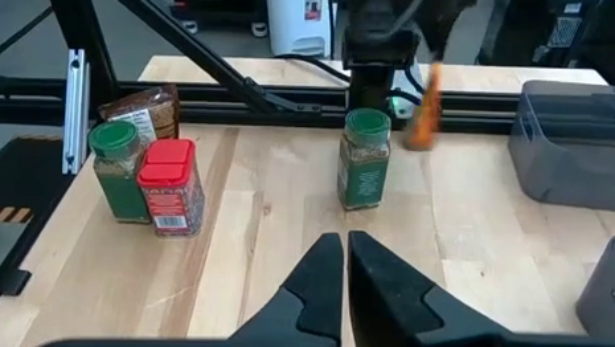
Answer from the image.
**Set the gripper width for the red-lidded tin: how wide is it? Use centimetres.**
5.3 centimeters.

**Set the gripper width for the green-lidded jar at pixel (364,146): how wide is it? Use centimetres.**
4.8 centimeters.

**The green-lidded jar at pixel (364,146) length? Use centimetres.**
10.8 centimeters.

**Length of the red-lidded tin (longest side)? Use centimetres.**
9.8 centimeters.

